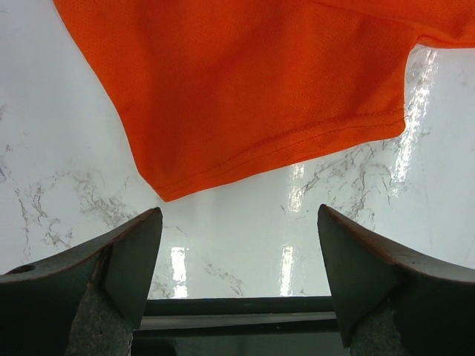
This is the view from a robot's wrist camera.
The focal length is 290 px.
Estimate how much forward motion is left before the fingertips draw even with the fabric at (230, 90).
~55 millimeters.
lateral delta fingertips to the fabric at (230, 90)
Left by 4 millimeters.
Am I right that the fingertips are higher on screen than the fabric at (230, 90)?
No.
